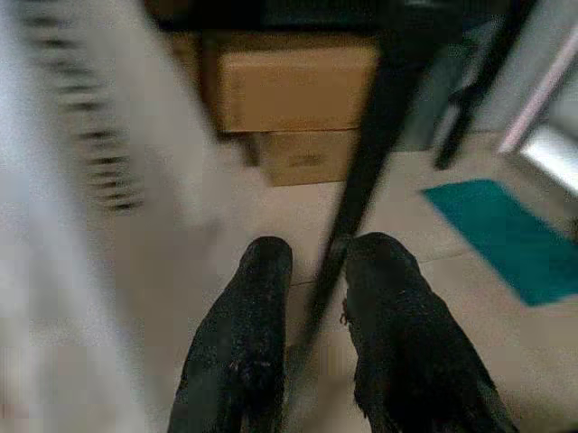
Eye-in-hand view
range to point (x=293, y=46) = 908 millimeters.
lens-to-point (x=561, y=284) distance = 937 millimeters.
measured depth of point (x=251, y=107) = 933 millimeters.
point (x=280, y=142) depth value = 1022 millimeters.
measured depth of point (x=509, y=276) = 942 millimeters.
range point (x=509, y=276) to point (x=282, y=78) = 780 millimeters.
